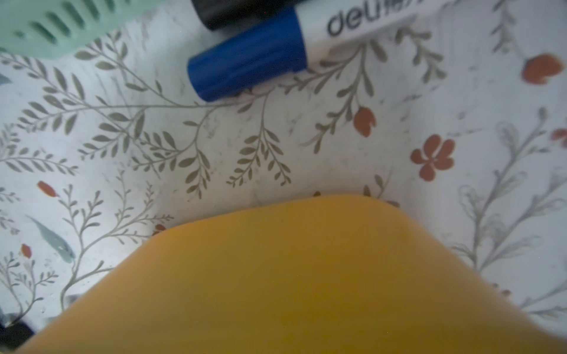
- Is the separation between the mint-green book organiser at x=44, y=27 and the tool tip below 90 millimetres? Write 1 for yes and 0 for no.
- 0
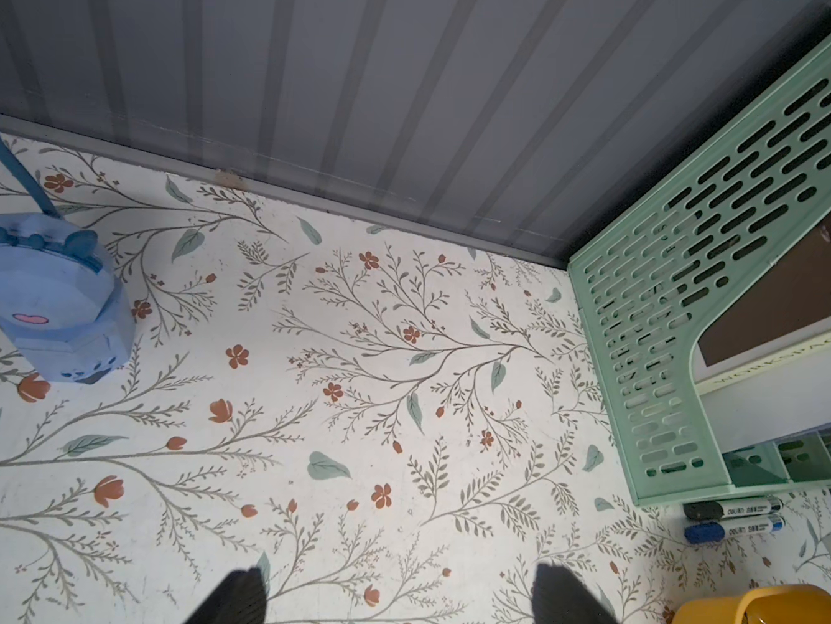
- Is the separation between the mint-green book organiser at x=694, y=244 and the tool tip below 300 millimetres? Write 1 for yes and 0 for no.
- 0
